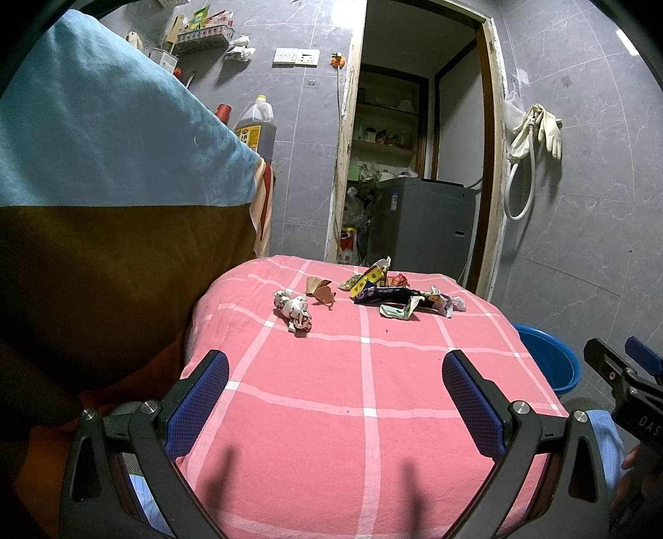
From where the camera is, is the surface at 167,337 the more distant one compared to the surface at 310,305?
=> No.
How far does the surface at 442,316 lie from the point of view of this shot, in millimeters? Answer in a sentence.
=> That's 337 millimetres.
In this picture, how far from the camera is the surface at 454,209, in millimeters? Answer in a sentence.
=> It's 1276 millimetres away.
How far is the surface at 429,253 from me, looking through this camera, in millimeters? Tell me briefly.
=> 1320 millimetres from the camera.
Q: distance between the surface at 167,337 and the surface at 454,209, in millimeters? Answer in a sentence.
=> It comes to 1428 millimetres.
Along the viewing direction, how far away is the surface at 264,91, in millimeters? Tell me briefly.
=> Estimated at 723 millimetres.
